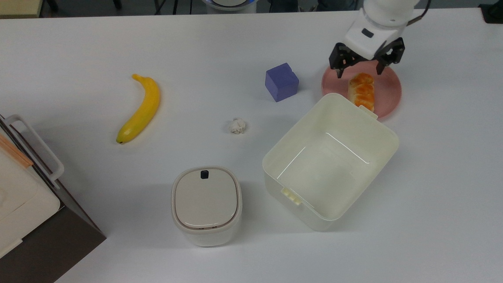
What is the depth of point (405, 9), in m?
0.656
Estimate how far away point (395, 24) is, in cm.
69.0
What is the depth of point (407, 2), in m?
0.636
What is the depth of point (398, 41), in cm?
81.9
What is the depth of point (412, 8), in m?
0.666
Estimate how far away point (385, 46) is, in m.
0.760
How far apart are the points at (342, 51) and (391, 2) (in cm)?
17.5
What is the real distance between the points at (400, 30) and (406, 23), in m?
0.018
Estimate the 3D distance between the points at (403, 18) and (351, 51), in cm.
15.1
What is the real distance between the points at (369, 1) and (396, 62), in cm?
21.3
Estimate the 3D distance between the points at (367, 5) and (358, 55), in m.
0.144
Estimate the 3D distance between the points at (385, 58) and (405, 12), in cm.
18.8
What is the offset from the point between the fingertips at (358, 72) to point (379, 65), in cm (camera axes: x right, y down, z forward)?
4.3, -1.3, -1.6
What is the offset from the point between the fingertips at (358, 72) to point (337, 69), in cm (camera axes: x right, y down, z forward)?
-5.6, 0.0, -2.9
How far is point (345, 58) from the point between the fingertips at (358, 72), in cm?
6.7
